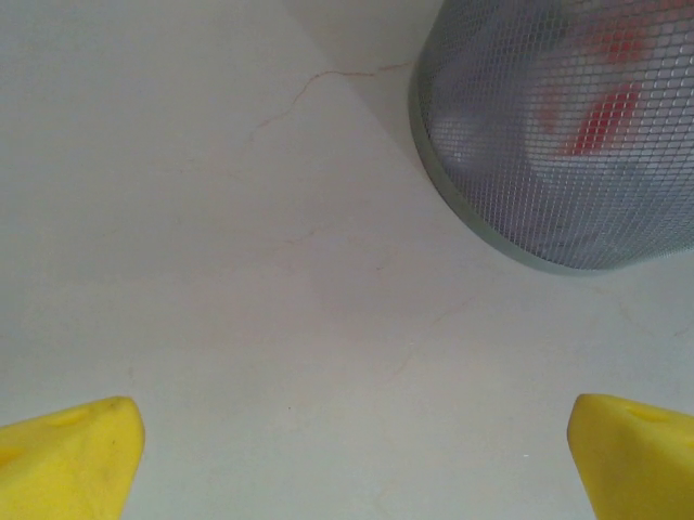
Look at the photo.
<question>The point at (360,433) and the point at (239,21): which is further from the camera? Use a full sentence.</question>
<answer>From the camera's viewpoint, the farther of the point at (360,433) and the point at (239,21) is the point at (239,21).</answer>
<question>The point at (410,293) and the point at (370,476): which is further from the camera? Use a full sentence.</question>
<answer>From the camera's viewpoint, the farther of the point at (410,293) and the point at (370,476) is the point at (410,293).</answer>
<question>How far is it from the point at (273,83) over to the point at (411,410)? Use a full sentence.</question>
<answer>The point at (273,83) and the point at (411,410) sit about 20.4 centimeters from each other.</answer>
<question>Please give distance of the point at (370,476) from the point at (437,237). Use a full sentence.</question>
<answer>The Euclidean distance from the point at (370,476) to the point at (437,237) measures 13.6 centimeters.</answer>
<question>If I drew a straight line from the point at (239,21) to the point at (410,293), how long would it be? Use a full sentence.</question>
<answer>Going straight from the point at (239,21) to the point at (410,293) covers 19.8 centimeters.</answer>
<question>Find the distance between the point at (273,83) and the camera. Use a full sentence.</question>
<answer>The distance between the lens and the point at (273,83) is 25.8 centimeters.</answer>
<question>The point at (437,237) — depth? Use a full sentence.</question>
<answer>Along the camera's viewing axis, the point at (437,237) is 25.6 centimeters out.</answer>
